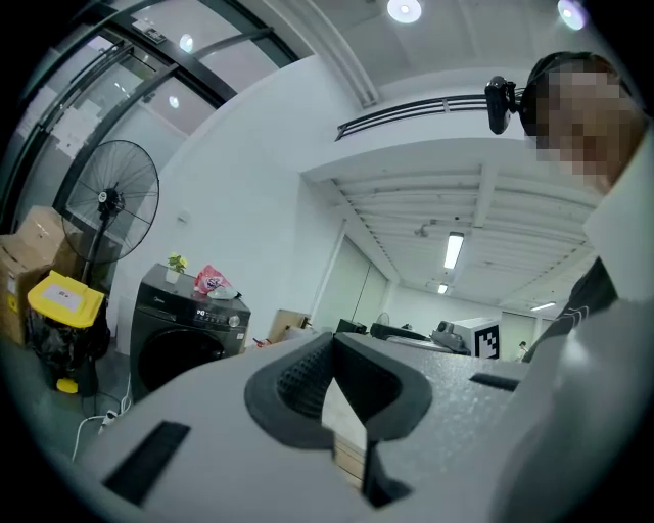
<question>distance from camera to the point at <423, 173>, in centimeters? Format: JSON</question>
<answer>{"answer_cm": 144.8}</answer>
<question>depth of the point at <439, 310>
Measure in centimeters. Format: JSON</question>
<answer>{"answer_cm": 463.7}</answer>
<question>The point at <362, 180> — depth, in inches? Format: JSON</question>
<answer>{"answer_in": 78.4}</answer>
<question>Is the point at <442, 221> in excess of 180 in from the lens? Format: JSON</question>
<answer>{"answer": false}</answer>
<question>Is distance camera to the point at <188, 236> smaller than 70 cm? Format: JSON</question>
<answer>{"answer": false}</answer>
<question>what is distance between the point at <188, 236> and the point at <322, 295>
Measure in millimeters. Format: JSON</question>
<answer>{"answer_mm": 2063}</answer>
